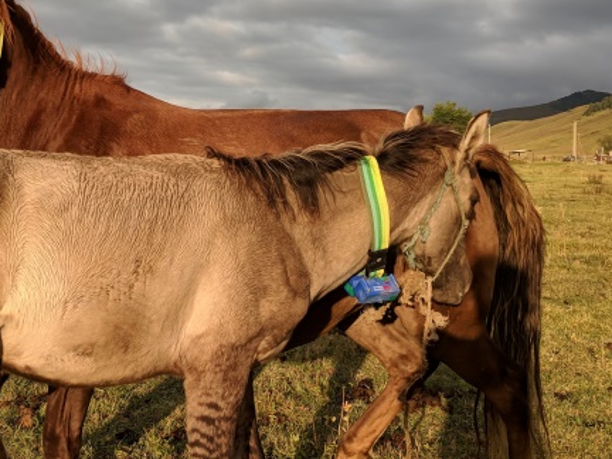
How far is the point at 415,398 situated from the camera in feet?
21.5

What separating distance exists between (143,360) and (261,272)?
658 millimetres

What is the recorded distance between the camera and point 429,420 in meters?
6.48

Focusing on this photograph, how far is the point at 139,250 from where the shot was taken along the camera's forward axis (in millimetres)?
3059

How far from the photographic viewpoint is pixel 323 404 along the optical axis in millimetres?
6701

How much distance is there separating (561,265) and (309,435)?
29.1 ft

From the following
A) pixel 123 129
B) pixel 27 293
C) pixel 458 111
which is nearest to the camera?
pixel 27 293

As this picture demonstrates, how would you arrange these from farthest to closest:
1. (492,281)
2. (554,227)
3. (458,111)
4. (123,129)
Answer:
(458,111), (554,227), (492,281), (123,129)

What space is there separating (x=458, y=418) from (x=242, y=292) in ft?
12.9

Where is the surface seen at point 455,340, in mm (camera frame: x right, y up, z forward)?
(947, -725, 5012)

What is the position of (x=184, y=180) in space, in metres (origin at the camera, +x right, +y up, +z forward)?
(-0.57, 0.23, 3.35)

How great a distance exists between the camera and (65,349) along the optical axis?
293cm

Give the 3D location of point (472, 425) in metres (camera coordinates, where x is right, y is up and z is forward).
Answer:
(1.35, -1.64, 6.45)

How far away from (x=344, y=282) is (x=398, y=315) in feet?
4.17

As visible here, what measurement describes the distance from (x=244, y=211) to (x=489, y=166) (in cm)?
243

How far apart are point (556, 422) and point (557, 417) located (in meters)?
0.14

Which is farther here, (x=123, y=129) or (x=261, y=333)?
(x=123, y=129)

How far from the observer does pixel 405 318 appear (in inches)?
202

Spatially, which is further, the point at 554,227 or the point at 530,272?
the point at 554,227

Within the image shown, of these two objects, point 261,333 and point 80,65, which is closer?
point 261,333

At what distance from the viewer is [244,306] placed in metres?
3.23

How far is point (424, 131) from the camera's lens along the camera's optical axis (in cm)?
424

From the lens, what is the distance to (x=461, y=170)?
4.23m
